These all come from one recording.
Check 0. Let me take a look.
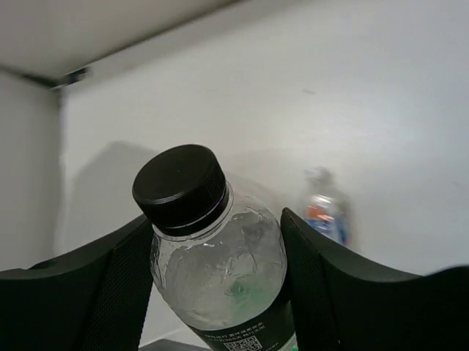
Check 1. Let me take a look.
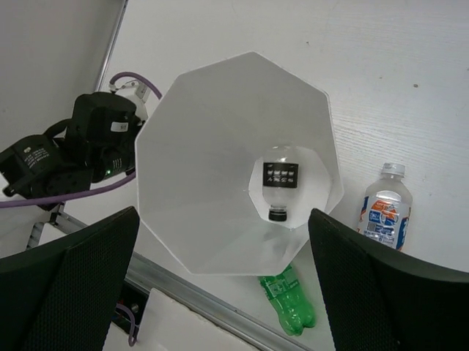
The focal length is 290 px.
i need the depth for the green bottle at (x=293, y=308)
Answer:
46.6 cm
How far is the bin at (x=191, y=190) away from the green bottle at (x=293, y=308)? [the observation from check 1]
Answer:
26.1 cm
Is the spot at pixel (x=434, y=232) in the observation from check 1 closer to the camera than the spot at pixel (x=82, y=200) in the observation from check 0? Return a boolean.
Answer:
true
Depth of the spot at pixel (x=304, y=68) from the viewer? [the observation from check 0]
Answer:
49.6 cm
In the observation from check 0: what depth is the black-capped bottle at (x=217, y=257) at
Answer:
10.9 cm
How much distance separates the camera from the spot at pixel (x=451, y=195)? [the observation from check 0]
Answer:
39.6 cm
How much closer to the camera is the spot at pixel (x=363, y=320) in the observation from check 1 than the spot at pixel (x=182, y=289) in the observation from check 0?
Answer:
2.9 cm
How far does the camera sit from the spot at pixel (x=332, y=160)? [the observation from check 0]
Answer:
47.2 cm
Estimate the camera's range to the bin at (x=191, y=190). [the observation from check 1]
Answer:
39.0 cm
